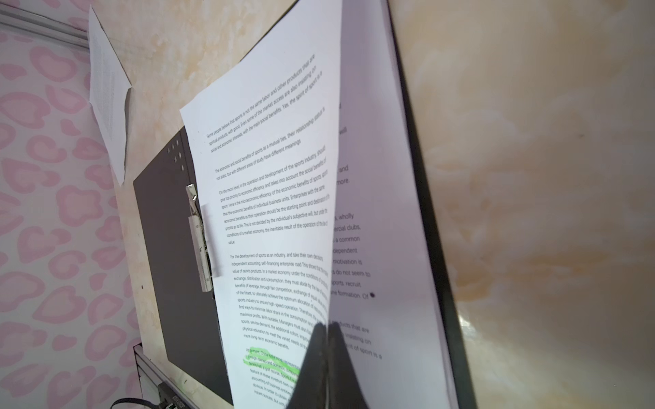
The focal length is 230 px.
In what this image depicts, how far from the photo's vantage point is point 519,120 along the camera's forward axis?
0.282 ft

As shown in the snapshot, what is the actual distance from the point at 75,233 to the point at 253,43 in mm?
661

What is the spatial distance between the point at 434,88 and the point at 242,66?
0.142 meters

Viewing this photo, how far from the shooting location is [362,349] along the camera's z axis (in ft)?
0.450

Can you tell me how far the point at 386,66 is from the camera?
0.109 metres

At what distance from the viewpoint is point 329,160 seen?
135mm

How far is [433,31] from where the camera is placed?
9.9 cm

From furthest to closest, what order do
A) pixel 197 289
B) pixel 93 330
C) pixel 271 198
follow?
1. pixel 93 330
2. pixel 197 289
3. pixel 271 198

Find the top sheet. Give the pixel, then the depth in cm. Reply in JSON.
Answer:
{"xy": [269, 220], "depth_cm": 17.5}

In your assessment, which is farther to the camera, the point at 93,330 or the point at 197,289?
the point at 93,330

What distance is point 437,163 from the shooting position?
4.10 inches

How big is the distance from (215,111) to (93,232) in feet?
1.968

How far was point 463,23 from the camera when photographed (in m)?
0.093

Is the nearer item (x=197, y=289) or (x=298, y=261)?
(x=298, y=261)

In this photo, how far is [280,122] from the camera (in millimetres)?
156

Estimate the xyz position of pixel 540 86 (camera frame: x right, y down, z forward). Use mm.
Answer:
(77, -40, 81)

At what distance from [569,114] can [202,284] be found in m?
0.264

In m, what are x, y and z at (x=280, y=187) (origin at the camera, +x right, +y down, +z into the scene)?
(-0.032, -0.012, 0.164)
